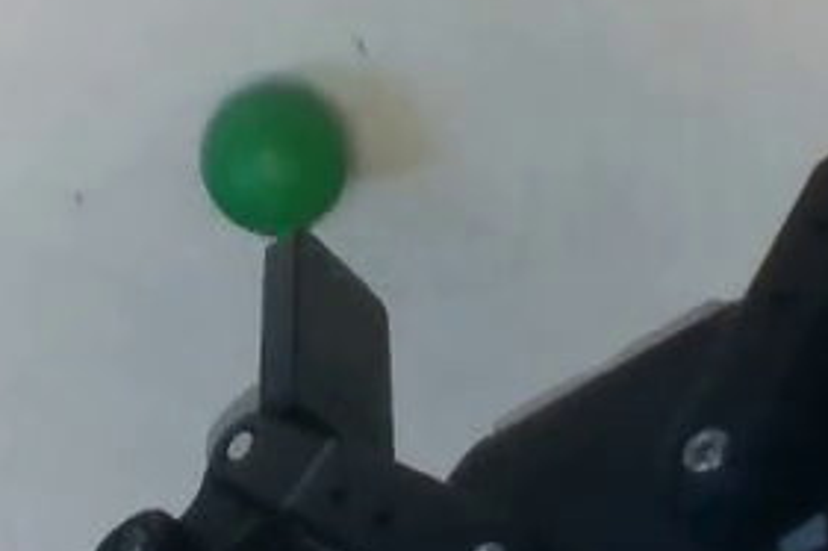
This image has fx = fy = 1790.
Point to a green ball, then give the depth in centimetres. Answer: (275, 151), 49.7 centimetres
